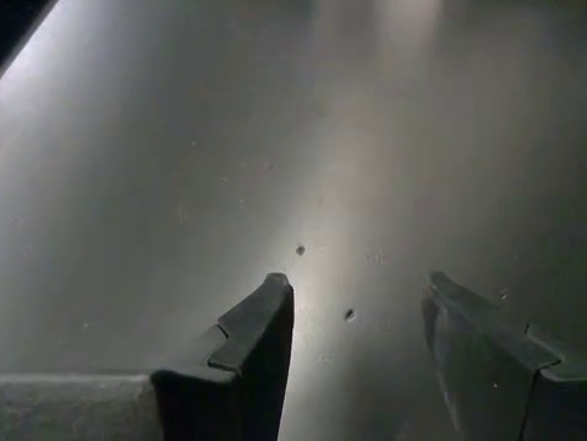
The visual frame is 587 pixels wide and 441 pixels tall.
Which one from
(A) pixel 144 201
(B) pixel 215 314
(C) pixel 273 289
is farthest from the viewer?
(A) pixel 144 201

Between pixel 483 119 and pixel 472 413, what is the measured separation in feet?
0.679

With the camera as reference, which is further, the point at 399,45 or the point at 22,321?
the point at 399,45

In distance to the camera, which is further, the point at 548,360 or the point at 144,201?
the point at 144,201

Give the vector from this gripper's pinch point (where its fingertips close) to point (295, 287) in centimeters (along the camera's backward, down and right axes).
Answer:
(-10.8, 1.6, -1.6)

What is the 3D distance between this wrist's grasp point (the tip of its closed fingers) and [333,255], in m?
0.112

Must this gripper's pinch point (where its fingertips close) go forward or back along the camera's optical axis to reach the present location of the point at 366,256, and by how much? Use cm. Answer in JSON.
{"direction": "forward", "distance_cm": 10.9}

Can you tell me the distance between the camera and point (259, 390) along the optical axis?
0.067 metres

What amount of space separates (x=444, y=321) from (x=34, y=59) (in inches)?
13.77

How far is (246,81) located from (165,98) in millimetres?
57

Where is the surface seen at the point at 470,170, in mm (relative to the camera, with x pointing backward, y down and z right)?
(-227, -29, 104)

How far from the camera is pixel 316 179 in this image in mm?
239

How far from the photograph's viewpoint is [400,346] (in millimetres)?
198

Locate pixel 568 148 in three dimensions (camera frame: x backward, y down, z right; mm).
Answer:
(-222, -42, 162)

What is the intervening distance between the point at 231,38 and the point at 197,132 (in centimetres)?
8.1

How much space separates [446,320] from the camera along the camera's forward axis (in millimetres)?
84

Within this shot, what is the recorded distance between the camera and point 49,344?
0.738ft

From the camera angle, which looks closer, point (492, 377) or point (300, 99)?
point (492, 377)

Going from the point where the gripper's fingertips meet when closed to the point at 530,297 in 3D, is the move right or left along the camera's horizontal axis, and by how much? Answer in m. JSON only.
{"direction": "right", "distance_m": 0.106}

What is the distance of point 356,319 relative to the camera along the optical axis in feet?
0.676

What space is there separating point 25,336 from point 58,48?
21.3 centimetres

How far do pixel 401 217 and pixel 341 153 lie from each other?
55 mm

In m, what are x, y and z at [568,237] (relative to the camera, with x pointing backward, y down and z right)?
(-0.204, 0.009, 0.149)

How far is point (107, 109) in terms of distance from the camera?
0.281 m

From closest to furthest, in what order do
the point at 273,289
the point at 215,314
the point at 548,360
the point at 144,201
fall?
the point at 548,360 < the point at 273,289 < the point at 215,314 < the point at 144,201

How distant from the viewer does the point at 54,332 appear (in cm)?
22.7

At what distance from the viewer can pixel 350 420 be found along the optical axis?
189mm
